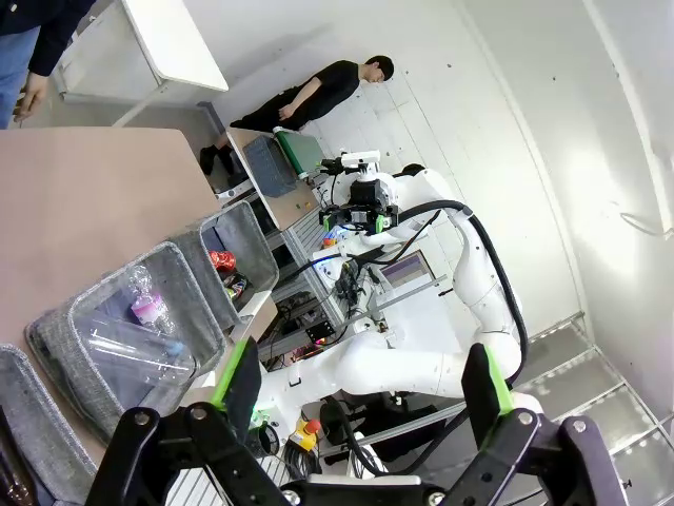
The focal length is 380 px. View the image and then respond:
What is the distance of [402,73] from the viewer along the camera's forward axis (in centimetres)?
296.5

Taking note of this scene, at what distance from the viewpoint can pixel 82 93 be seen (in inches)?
60.40

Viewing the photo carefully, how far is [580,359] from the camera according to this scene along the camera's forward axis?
2.91 metres

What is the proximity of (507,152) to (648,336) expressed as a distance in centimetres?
195.6

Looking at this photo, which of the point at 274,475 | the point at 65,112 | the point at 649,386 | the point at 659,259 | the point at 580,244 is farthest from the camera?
the point at 580,244

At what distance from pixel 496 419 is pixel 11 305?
541 millimetres

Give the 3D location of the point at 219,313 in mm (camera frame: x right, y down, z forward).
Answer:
(-231, 108, 723)

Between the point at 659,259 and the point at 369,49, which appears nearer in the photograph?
the point at 659,259

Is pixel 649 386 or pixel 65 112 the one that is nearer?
pixel 65 112

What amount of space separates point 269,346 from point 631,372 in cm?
304.4

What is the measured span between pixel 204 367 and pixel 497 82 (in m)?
3.25

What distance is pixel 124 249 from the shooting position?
2.046ft

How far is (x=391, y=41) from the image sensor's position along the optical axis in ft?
9.49

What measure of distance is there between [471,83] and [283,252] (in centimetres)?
219.6

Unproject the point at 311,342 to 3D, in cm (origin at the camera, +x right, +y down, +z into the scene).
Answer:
(-14.5, 47.3, 213.3)

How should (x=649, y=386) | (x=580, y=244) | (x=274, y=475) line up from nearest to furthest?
(x=274, y=475), (x=649, y=386), (x=580, y=244)

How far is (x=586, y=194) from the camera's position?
249.1 cm

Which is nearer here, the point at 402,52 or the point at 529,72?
the point at 529,72

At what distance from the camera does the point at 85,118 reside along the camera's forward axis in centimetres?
166.1

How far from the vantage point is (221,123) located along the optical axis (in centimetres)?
328.6

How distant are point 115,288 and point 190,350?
0.592ft

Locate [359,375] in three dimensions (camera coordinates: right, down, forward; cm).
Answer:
(5.1, 26.2, 82.7)

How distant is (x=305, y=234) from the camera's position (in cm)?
206.8
